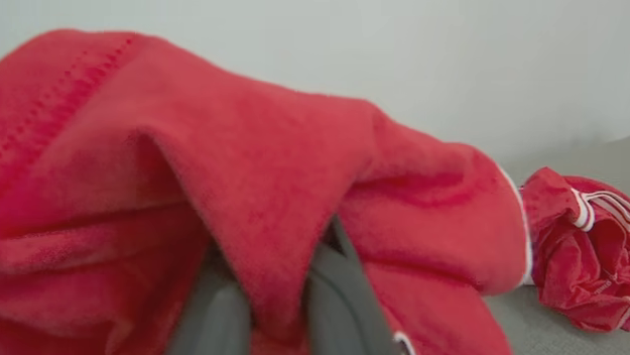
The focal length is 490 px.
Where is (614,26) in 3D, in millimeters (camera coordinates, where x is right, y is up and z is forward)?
(646, 327, 1093)

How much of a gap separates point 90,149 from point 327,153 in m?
0.04

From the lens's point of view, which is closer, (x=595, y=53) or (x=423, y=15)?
(x=423, y=15)

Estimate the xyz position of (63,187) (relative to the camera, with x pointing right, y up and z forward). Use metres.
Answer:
(-0.046, -0.002, 0.085)

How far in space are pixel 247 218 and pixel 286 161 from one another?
0.01 m

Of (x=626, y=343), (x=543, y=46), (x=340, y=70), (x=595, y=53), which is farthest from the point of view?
(x=595, y=53)

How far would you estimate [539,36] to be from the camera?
92.2 centimetres

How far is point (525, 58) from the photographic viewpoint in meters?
0.93

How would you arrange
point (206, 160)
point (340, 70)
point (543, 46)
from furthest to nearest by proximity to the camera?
point (543, 46) > point (340, 70) > point (206, 160)

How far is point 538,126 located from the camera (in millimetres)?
1081

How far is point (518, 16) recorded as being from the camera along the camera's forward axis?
0.85 meters

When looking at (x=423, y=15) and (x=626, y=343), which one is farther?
(x=423, y=15)

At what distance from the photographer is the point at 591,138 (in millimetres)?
1295

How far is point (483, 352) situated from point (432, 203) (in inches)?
1.42

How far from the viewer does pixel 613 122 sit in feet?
4.41

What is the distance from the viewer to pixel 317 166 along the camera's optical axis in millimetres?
87

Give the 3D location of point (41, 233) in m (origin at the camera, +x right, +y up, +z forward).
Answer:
(-0.051, -0.011, 0.088)

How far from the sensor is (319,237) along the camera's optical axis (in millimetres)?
84

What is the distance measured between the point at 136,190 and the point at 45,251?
0.02m

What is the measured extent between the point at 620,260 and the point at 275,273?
0.52 m

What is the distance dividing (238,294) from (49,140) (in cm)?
4.8

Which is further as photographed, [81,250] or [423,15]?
[423,15]

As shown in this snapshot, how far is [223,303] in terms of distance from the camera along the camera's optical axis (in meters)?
0.07
